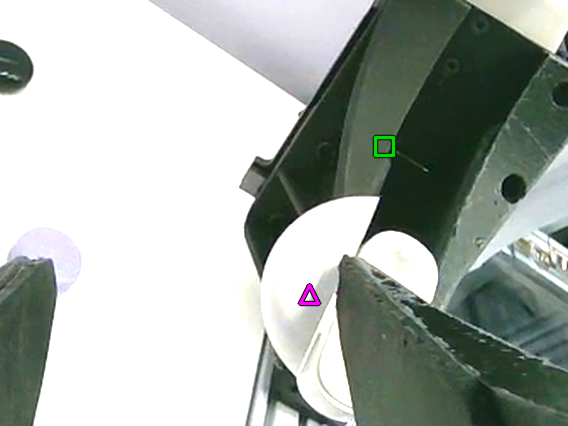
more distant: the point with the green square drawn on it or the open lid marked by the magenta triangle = The point with the green square drawn on it
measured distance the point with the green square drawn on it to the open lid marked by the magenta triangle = 0.05m
